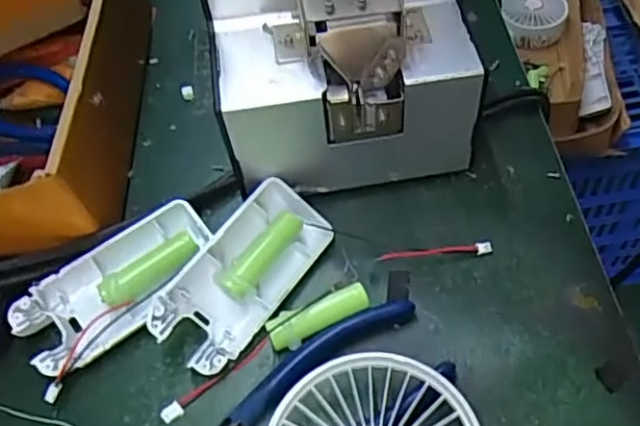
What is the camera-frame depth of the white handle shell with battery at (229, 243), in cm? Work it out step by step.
Edge pixels: (296, 193), (159, 342)
Real size across the view ≈ 9.7 cm
Apparent size = √((296 - 159)² + (342 - 193)²) = 202 px
Focal length ≈ 650 px
Depth = focal length × real size / apparent size = 650 × 9.7 / 202 = 31.2 cm
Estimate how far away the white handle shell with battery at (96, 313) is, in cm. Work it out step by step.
Edge pixels: (31, 365), (203, 221)
Real size across the view ≈ 10.7 cm
Apparent size = √((203 - 31)² + (365 - 221)²) = 224 px
Depth = focal length × real size / apparent size = 650 × 10.7 / 224 = 31.0 cm
